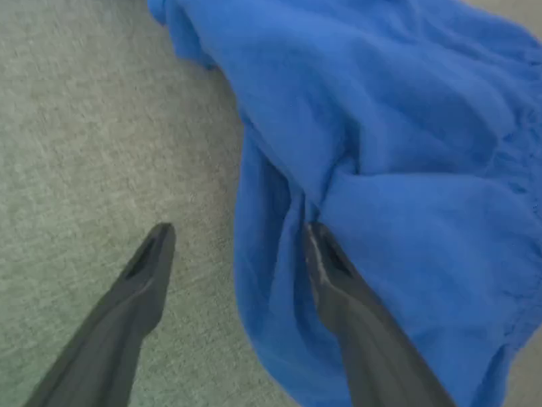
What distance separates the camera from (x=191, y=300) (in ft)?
0.393

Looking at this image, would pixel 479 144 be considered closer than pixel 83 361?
No

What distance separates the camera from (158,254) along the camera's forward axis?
9.1cm

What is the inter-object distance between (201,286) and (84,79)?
9.3cm

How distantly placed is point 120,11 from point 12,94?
0.198 ft

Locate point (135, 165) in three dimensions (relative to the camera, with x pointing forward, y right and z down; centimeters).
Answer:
(12.3, -5.1, -1.4)

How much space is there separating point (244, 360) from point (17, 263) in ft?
0.275

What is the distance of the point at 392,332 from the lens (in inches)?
2.62

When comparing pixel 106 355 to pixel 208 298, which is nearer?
pixel 106 355

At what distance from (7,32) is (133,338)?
0.131m

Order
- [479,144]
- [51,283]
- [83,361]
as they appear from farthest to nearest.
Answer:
1. [479,144]
2. [51,283]
3. [83,361]

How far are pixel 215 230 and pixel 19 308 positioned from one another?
2.65 inches

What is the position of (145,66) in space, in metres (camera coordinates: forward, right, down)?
(0.136, -0.054, -0.059)

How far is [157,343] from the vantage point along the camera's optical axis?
0.113 meters

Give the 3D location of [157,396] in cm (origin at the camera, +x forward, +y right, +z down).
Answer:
(11.1, -3.8, 6.4)

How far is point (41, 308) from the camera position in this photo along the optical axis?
10.2cm

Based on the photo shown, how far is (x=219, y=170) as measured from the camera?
0.134 metres

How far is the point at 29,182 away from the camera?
0.354 ft

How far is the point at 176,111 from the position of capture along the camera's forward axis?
0.441 feet

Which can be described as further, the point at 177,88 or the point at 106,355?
the point at 177,88

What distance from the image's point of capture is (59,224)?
0.108 m

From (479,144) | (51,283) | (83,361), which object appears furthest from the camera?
(479,144)

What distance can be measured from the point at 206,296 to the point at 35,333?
0.054 metres
